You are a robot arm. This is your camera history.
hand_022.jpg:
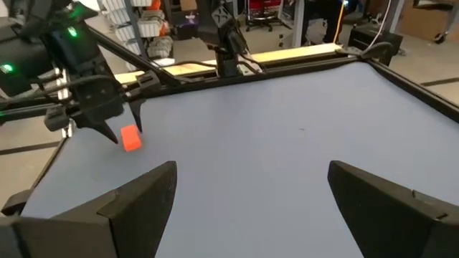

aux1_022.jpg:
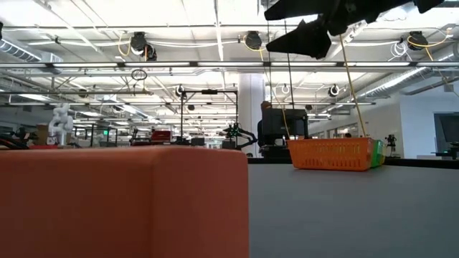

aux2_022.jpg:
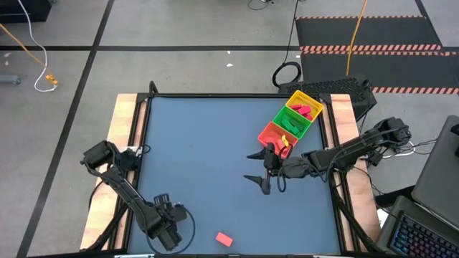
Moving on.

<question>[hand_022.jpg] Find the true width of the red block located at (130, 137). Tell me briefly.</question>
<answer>0.031 m wide.</answer>
